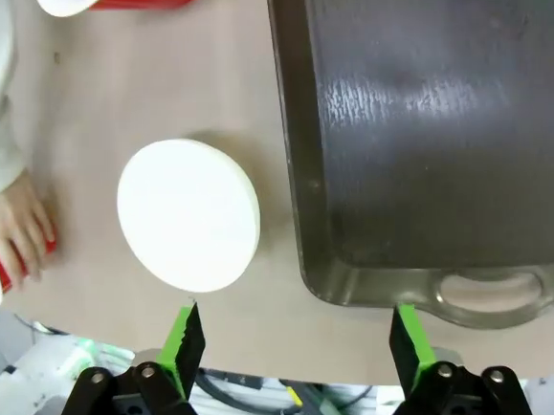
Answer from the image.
The depth of the bowl near 188,215 is 232 mm.
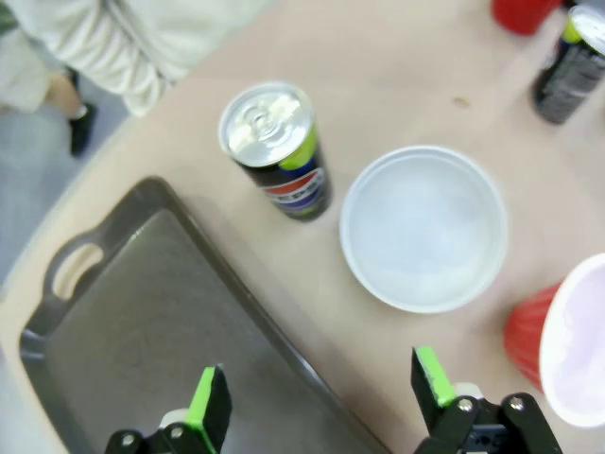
The depth of the Pepsi can near 280,152 is 170 mm.
